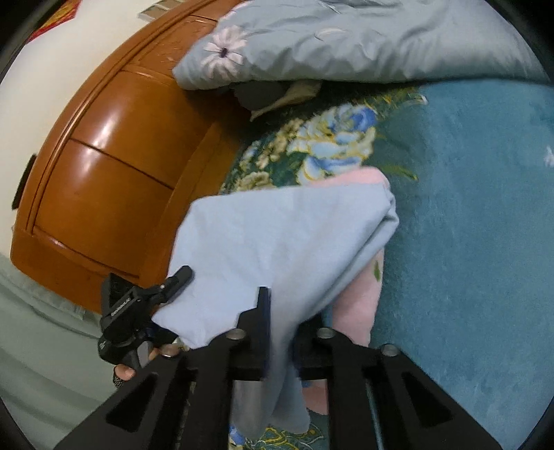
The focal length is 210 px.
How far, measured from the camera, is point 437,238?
16.6 centimetres

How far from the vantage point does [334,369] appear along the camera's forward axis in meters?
0.060

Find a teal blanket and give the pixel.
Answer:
[467, 225]

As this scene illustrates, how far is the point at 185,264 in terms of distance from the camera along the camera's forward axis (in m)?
0.244

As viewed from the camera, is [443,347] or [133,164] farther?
[133,164]

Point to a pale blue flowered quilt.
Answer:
(329, 42)

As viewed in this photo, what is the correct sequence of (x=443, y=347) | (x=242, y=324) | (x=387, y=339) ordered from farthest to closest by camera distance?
(x=387, y=339) > (x=443, y=347) > (x=242, y=324)

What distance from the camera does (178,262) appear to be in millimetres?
254

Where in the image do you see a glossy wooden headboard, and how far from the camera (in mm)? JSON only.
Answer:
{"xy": [104, 173], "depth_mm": 390}

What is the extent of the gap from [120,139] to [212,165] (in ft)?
0.943

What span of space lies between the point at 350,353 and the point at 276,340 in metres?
0.038

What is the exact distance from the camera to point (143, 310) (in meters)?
0.196

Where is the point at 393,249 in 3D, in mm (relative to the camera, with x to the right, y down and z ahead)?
(123, 11, 200)

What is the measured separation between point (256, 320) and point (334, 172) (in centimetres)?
27.6

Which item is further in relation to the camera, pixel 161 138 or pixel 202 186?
pixel 202 186

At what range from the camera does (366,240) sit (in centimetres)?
11.0

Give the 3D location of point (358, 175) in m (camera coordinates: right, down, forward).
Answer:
(0.088, -0.067, 0.209)

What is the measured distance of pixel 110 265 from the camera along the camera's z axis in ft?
1.410

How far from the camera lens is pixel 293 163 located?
39.0cm

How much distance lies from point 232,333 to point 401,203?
8.72 inches
